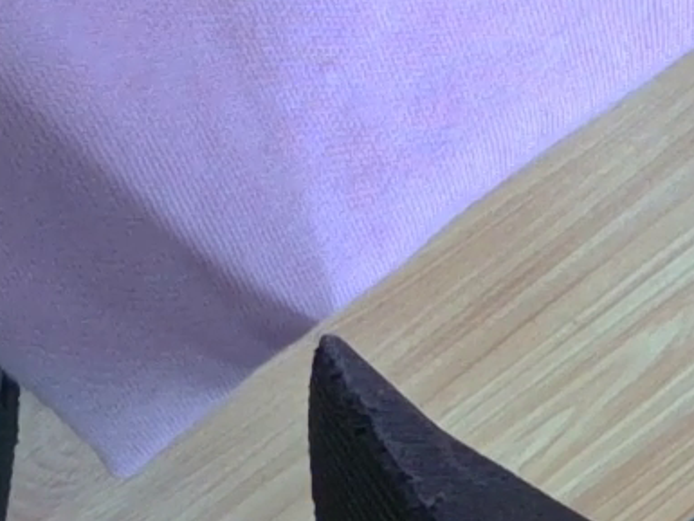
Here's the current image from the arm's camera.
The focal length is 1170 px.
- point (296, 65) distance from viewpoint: 12.4 centimetres.
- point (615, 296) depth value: 21.1 centimetres.
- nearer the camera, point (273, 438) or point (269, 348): Point (269, 348).
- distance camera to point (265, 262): 13.8 centimetres.
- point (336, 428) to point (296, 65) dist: 3.8 centimetres.
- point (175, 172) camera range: 12.4 centimetres.
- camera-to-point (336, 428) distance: 11.6 centimetres.
